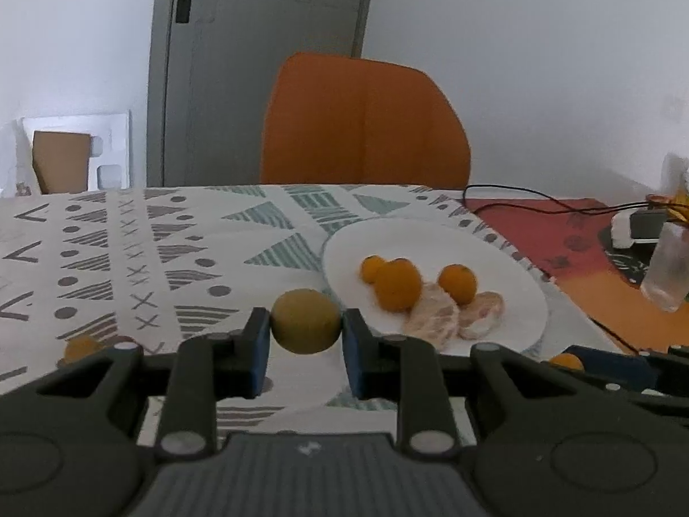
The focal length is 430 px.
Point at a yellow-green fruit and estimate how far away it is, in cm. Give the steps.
Location: (304, 317)
Endpoints: (305, 289), (305, 354)
Size in the image = 354 − 289 = 65 px
Actual size ≈ 2.2 cm
Distance from the camera = focal length × actual size ÷ size in the image = 430 × 2.2 ÷ 65 = 14.6 cm
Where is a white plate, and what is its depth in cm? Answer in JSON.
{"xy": [431, 245], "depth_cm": 43.3}
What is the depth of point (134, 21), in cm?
140.7
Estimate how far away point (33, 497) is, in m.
0.040
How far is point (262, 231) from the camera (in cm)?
45.0
